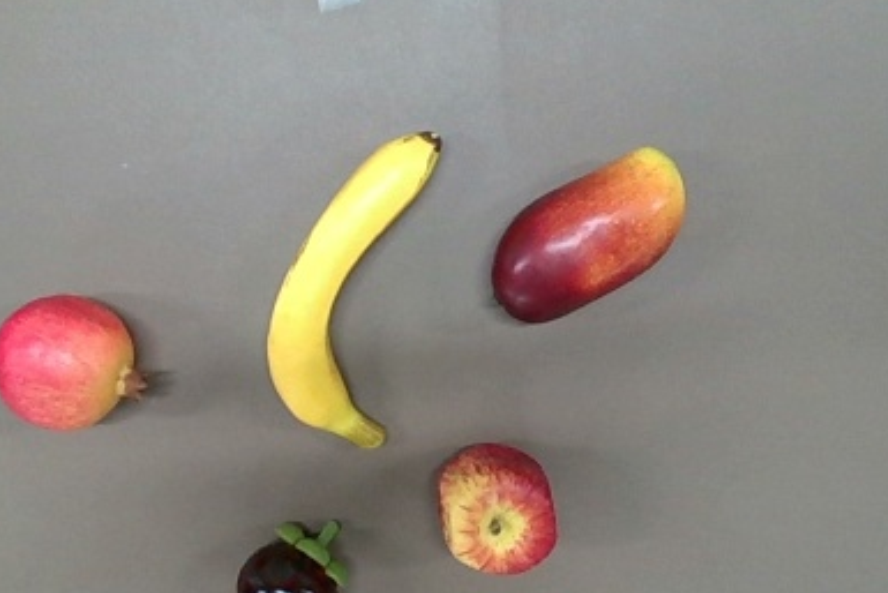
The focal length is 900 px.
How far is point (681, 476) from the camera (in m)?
0.551
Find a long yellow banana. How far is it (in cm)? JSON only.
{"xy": [390, 174], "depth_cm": 49.7}
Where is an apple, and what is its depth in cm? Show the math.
Position in the image: (499, 520)
Edge pixels: (498, 444), (498, 573)
Size in the image = 573 - 444 = 129 px
Actual size ≈ 7.2 cm
Depth = focal length · actual size / size in the image = 900 · 7.2 / 129 = 50.2 cm
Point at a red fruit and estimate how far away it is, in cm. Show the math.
Position in the image: (63, 370)
Edge pixels: (1, 393), (127, 330)
Size in the image = √((127 - 1)² + (393 - 330)²) = 141 px
Actual size ≈ 7.6 cm
Depth = focal length · actual size / size in the image = 900 · 7.6 / 141 = 48.5 cm
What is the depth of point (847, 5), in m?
0.501
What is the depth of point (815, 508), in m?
0.551
